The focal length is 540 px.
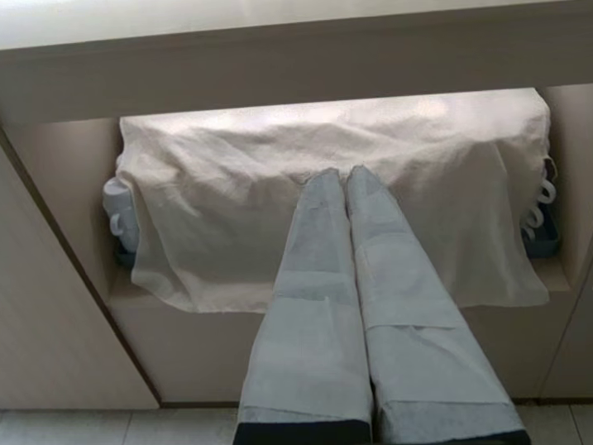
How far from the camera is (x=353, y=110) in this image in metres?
0.936

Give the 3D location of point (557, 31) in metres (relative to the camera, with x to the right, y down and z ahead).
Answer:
(0.277, -0.204, 0.567)

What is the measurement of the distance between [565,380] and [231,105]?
878mm

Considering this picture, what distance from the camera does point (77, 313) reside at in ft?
3.168

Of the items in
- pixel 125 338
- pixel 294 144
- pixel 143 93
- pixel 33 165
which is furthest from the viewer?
pixel 125 338

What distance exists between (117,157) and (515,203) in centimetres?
70.5

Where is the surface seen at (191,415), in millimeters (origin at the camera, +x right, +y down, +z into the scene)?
(-239, 439, 1230)

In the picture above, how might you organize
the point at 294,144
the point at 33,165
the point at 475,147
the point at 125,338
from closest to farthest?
the point at 33,165
the point at 475,147
the point at 294,144
the point at 125,338

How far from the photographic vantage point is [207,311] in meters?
0.944

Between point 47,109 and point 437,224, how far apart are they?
599 mm

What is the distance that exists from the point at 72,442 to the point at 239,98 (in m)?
0.975

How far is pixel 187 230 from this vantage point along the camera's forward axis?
94.4 centimetres

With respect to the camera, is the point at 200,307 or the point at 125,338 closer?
the point at 200,307

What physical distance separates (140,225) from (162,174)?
9.6 centimetres

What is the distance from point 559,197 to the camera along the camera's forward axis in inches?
35.01

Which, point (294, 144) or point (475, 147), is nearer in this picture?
point (475, 147)

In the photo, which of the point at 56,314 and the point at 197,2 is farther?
the point at 56,314

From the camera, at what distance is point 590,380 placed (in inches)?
42.28

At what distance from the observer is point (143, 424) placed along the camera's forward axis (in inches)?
48.54

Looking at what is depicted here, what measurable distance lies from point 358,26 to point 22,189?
51.7cm

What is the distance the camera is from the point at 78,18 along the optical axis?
65.9 centimetres

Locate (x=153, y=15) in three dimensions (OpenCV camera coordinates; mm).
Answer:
(-170, -246, 635)

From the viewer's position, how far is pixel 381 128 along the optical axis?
91.6cm
